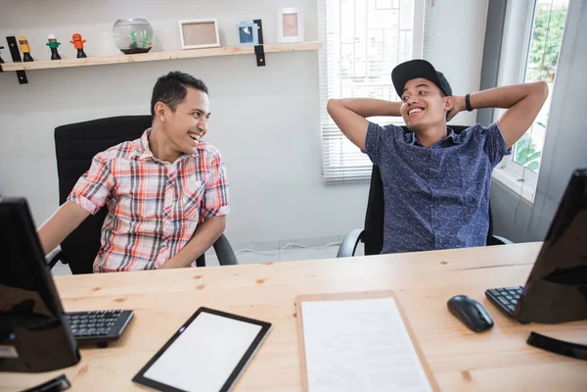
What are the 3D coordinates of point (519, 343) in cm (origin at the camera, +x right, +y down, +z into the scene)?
(46, 30, 76)

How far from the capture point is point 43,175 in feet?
8.21

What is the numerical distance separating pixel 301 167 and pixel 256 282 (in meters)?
1.65

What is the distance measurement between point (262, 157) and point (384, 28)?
1110mm

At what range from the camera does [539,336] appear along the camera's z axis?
76 centimetres

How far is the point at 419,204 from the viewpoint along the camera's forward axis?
1.42 metres

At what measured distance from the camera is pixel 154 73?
7.60ft

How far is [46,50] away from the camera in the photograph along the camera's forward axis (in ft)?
7.29

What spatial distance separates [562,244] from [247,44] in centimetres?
198

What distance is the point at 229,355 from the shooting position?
0.74 metres

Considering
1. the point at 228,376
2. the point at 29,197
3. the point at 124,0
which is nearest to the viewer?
the point at 228,376

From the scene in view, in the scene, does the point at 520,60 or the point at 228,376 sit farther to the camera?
the point at 520,60

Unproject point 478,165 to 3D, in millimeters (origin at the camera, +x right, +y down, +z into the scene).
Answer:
(709, -118, 1432)

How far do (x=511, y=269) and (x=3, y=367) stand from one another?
1.12 metres

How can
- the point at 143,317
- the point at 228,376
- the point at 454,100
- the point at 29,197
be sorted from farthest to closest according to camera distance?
the point at 29,197 > the point at 454,100 > the point at 143,317 > the point at 228,376

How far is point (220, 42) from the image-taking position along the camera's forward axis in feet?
7.43

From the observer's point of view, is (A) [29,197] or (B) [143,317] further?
(A) [29,197]

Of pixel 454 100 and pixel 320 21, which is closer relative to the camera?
pixel 454 100

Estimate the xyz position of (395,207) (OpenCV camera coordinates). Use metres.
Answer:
(0.39, 0.04, 1.44)

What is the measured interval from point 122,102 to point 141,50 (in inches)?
16.0

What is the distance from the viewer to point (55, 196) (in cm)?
256

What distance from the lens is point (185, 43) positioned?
218 cm

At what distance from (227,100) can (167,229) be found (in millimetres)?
1246
